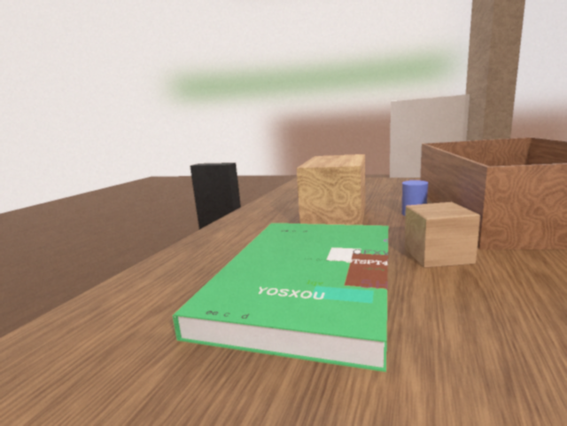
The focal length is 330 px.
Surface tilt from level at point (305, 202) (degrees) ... 90
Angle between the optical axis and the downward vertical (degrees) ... 74
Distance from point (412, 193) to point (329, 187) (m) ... 0.114
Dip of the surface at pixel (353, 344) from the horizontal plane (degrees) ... 90
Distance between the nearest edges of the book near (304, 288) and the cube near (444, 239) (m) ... 0.016
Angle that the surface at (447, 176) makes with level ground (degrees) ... 90
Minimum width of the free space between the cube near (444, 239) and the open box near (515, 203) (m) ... 0.021
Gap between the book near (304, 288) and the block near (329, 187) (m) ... 0.035
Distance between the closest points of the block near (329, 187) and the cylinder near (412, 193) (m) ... 0.049
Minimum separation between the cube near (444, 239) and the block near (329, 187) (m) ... 0.069
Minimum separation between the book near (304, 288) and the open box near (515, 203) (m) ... 0.082
